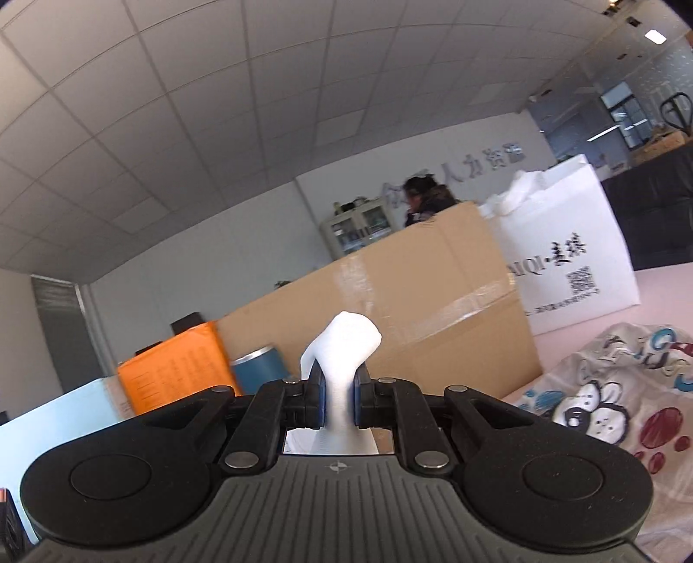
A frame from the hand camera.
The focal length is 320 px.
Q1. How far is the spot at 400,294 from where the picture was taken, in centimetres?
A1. 41.0

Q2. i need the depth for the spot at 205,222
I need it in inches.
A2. 155.4

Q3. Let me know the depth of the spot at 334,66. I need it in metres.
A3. 2.161

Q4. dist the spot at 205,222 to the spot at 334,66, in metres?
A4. 2.621

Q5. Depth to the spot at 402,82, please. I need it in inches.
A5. 107.7

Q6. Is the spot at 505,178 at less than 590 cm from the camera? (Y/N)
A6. Y

